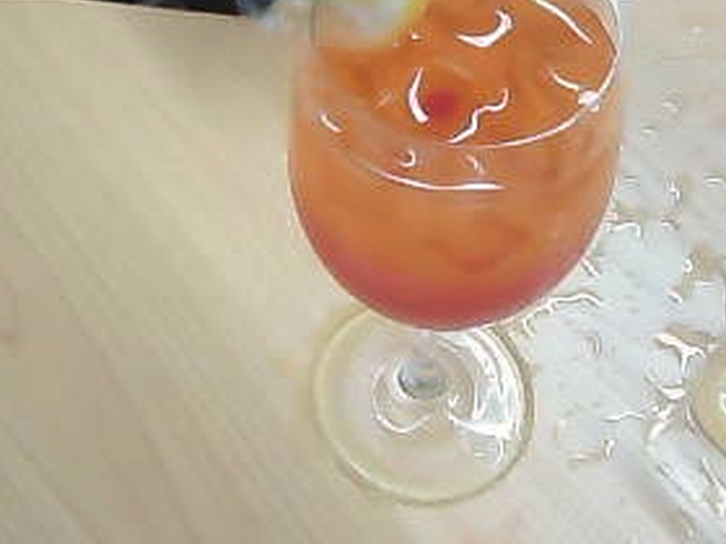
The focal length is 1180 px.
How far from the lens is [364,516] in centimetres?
39.7

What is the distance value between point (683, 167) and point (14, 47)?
277 millimetres

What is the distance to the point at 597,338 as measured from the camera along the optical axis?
428 mm

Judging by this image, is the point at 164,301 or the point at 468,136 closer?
the point at 468,136

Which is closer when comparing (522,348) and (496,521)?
(496,521)

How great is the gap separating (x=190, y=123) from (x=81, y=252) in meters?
0.070

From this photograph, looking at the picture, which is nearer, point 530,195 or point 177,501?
point 530,195

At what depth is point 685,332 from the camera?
0.429 metres

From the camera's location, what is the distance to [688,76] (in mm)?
483

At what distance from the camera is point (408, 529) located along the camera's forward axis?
0.395 metres

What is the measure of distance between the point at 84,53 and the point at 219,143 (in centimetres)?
7.6

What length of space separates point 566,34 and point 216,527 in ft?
0.706

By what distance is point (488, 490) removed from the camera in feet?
1.318

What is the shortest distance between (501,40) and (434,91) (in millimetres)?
21

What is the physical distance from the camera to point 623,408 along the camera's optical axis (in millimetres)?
416

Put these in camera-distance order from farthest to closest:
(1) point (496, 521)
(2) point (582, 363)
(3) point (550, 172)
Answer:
(2) point (582, 363)
(1) point (496, 521)
(3) point (550, 172)

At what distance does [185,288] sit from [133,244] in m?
0.028

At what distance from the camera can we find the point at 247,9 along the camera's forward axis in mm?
226

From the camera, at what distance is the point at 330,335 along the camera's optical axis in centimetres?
42.7

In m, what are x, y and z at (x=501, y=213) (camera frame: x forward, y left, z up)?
(0.243, -0.028, 0.012)

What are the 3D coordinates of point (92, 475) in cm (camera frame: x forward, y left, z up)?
(40.2, 9.2, -6.9)

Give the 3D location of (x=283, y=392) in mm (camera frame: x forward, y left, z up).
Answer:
(416, 28, -42)

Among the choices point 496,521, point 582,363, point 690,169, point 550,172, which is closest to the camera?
point 550,172
